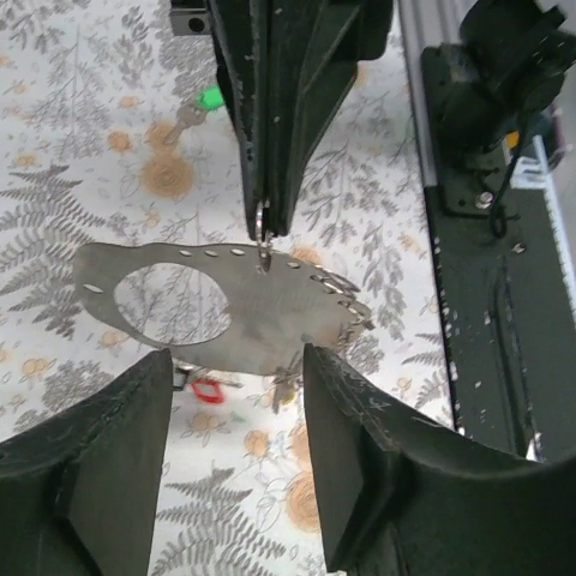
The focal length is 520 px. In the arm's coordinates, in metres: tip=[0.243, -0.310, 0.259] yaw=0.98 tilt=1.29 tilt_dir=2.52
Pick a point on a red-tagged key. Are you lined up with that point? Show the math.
Red-tagged key: pixel (210, 395)
Spot straight below the gripper: (207, 454)
Gap right in the picture ~ 0.000 m
Gap up in the picture ~ 0.042 m
Picture right, in the arm's axes = (cos(yaw), sin(yaw)) = (cos(0.98), sin(0.98)) = (0.557, 0.830)
Picture up, in the arm's axes = (-sin(yaw), cos(yaw)) = (-0.830, 0.557)
Move = gap right * picture right + gap up * picture up = 0.000 * (0.557, 0.830) + 0.042 * (-0.830, 0.557) = (-0.035, 0.023) m
Target = tip + move = (0.243, -0.310) + (-0.035, 0.023) = (0.208, -0.287) m
Length of the move = sqrt((-0.035)**2 + 0.023**2) = 0.042 m
Lined up (within 0.02 m)? 0.042 >= 0.02, so no
